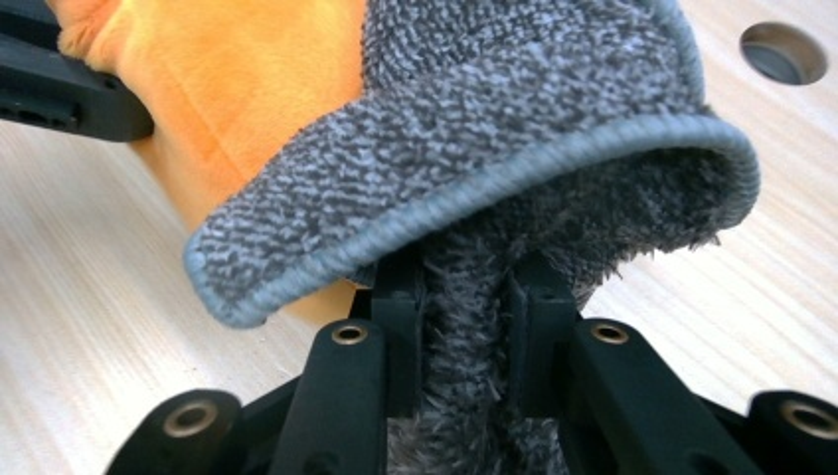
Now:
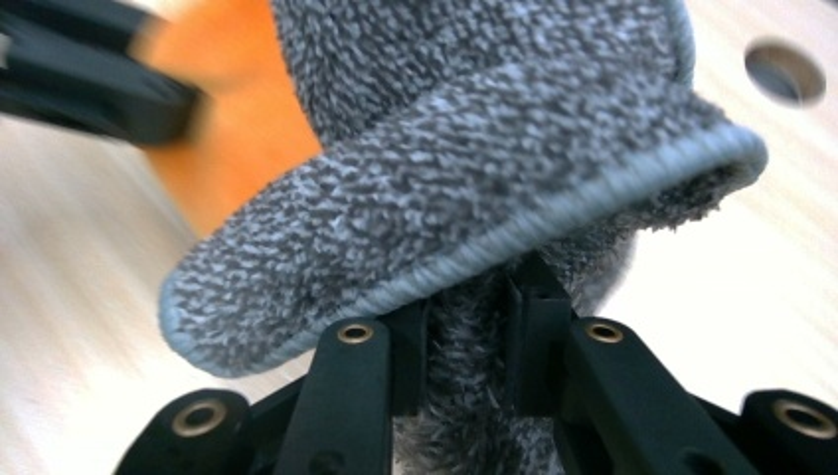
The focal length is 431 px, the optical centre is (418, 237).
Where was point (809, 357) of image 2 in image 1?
[806, 343]
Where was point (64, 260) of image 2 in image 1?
[76, 262]
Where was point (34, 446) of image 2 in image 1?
[52, 434]
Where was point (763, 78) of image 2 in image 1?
[760, 61]
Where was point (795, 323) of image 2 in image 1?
[792, 309]
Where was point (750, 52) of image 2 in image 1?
[747, 36]
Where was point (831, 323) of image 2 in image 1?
[829, 309]
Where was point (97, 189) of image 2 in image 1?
[106, 195]
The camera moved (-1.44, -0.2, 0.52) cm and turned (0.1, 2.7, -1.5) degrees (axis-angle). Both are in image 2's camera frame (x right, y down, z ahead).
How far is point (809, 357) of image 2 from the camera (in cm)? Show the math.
In image 1: (806, 343)
Lens distortion: small
Without the rotation = (806, 343) rotated by (-0.1, -2.7, 1.5) degrees = (768, 349)
Parallax in x = 768 - 809 = -41 px
Pixels from centre = 768 - 418 = 350 px
Depth = (focal length × move right - pixels from centre × move ahead) / parallax = (431 × (-1.44) - 350 × 0.52) / (-41) = (-620.64 - 182) / (-41) = -802.64 / (-41) = 19.6 cm
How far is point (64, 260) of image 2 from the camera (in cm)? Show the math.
In image 1: (76, 262)
Lens distortion: small
Without the rotation = (76, 262) rotated by (-0.1, -2.7, 1.5) degrees = (41, 254)
Parallax in x = 41 - 64 = -23 px
Pixels from centre = 41 - 418 = -377 px
Depth = (focal length × move right - pixels from centre × move ahead) / parallax = (431 × (-1.44) - (-377) × 0.52) / (-23) = (-620.64 - (-196.04)) / (-23) = -424.6 / (-23) = 18.5 cm
